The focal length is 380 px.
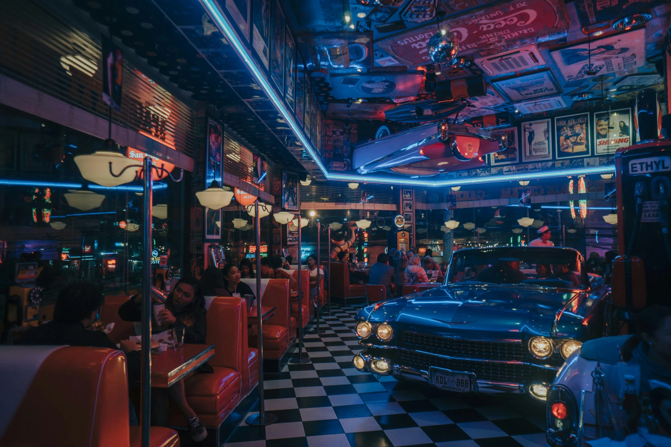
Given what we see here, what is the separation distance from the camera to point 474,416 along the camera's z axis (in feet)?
10.6

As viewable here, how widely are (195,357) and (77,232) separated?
211 cm

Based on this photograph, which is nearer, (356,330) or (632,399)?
(632,399)

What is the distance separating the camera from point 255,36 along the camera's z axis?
423 centimetres

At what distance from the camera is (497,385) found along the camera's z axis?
2.83 m

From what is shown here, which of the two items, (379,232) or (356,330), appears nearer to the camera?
(356,330)

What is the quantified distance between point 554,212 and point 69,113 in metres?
14.1

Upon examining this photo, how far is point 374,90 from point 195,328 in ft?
23.6

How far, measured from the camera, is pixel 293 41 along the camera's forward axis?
6.36 meters

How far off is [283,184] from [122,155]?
7784mm

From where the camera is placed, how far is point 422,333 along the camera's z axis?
125 inches

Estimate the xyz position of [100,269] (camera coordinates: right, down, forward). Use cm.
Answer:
(-243, 48, 393)

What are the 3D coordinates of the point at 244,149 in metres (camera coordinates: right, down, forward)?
(-1.90, -1.54, 7.94)

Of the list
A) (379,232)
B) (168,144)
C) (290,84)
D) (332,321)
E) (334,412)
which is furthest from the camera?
(379,232)

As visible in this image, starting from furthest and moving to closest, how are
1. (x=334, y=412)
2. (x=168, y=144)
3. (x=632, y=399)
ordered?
(x=168, y=144)
(x=334, y=412)
(x=632, y=399)

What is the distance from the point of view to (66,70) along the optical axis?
11.0 ft

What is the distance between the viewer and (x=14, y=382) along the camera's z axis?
1.40 metres

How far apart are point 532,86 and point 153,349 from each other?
9.61 metres

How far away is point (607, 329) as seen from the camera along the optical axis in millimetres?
3465

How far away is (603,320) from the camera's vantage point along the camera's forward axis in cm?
342

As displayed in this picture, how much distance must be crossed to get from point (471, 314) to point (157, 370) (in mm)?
2271

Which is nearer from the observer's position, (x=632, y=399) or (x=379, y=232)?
(x=632, y=399)

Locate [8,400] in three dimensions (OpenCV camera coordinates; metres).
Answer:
(-1.20, 0.65, 1.40)
